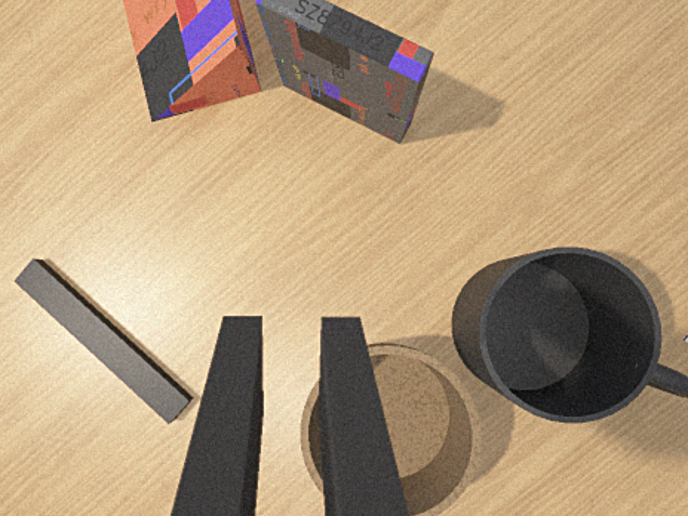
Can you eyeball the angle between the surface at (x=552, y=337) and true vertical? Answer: 90 degrees
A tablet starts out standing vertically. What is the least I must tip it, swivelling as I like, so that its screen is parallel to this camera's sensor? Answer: 86 degrees
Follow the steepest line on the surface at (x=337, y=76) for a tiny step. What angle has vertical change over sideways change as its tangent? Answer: 90 degrees
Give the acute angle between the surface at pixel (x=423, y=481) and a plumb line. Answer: 4 degrees
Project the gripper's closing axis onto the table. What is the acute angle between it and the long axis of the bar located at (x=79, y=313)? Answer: 40 degrees
